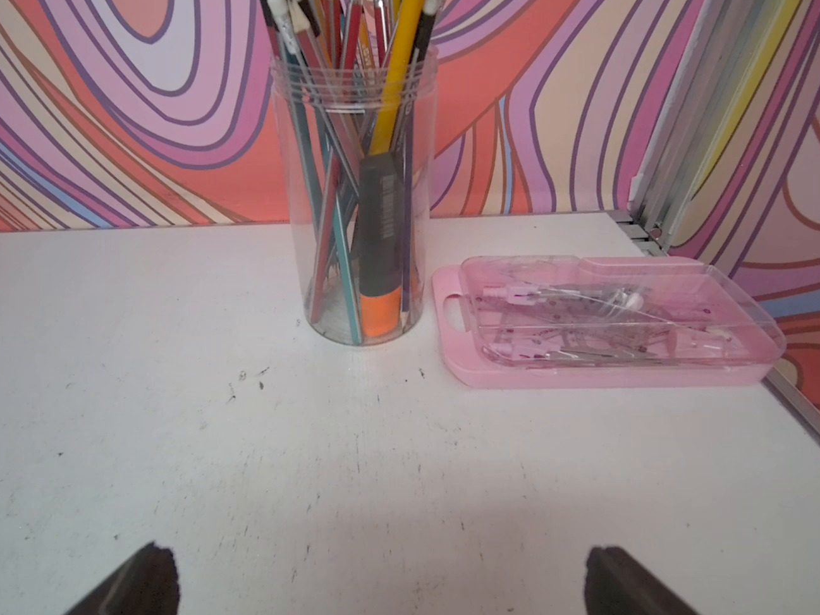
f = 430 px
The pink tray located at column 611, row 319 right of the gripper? yes
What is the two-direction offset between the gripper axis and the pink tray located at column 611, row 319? 15.1 centimeters to the right, then 3.7 centimeters down
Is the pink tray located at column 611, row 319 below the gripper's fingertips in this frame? no
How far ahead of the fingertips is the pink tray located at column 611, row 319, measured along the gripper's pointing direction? 20.4 centimeters
